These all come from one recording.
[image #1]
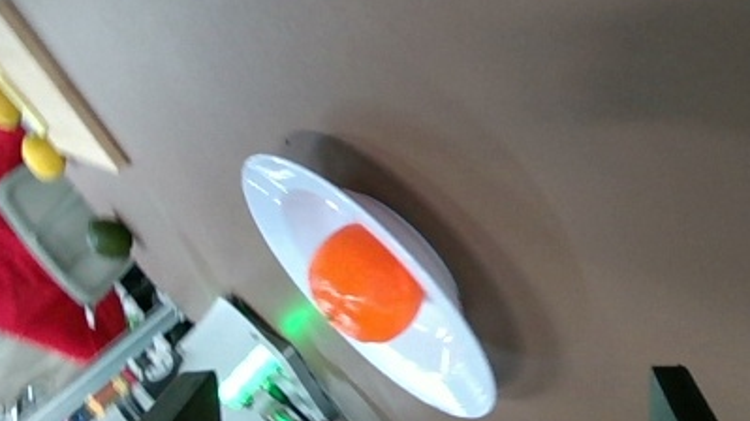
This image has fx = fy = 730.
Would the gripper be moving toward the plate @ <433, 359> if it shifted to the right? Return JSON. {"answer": false}
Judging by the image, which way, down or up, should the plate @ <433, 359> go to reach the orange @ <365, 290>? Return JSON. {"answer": "up"}
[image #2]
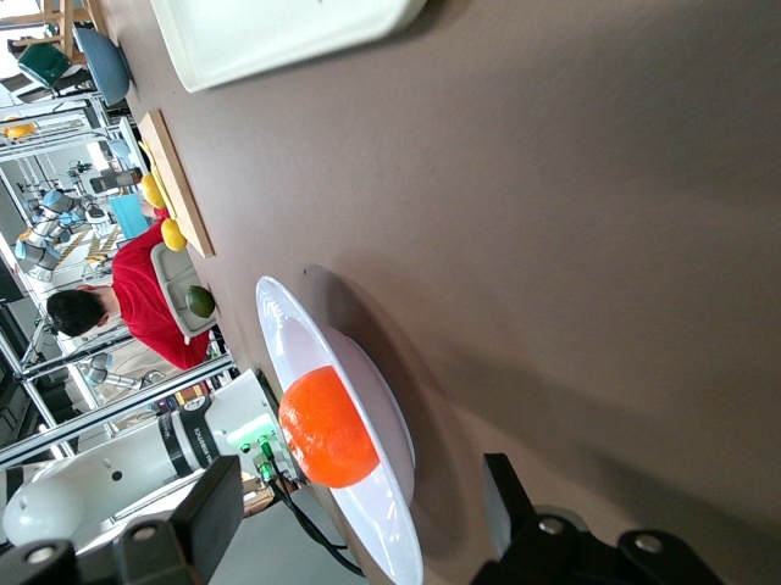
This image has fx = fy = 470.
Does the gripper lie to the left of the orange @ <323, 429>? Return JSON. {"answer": false}
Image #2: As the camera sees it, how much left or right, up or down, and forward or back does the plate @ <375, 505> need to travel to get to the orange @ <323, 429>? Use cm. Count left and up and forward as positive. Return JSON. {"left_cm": 2.7, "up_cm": 6.9, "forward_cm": -5.6}
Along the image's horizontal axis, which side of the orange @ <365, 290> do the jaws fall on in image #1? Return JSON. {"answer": "right"}
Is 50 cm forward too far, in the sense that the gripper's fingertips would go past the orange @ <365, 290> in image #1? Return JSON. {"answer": true}
